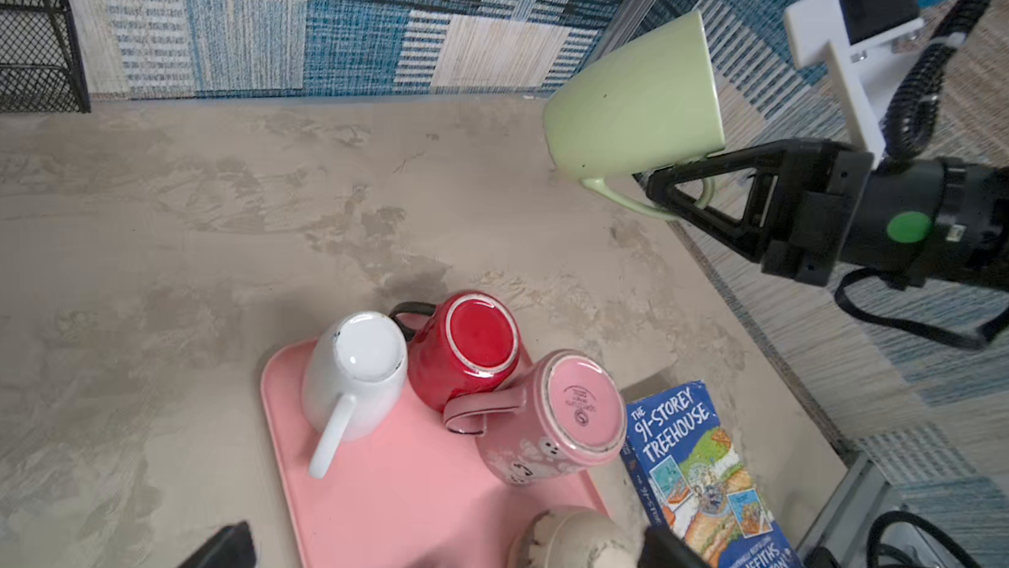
(1) If you packed items into a bag while scanning the picture left to right, would the white mug at (354,381) go in after the green handle at (594,184)?
[A] no
[B] yes
Solution: [A]
(2) Seen from the reverse side of a transparent slide of this photo, which side of the green mug at (631,118) is the white mug at (354,381) on: right or left?
[A] right
[B] left
Solution: [A]
(3) Scanning this photo from bottom to top, which of the green handle at (594,184) or the white mug at (354,381) do you reach last?
[A] the green handle
[B] the white mug
Solution: [A]
